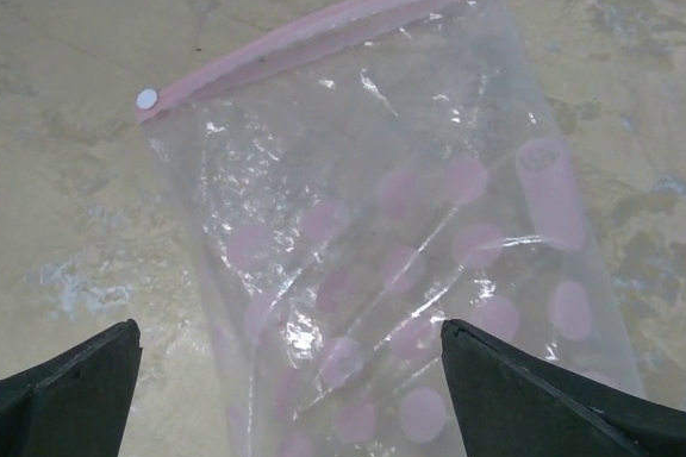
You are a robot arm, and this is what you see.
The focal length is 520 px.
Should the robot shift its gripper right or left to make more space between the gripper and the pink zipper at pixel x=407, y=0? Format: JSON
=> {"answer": "left"}
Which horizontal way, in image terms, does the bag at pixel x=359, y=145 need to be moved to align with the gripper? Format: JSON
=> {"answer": "left"}
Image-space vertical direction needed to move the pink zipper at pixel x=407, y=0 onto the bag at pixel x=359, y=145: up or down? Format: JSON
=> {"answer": "down"}
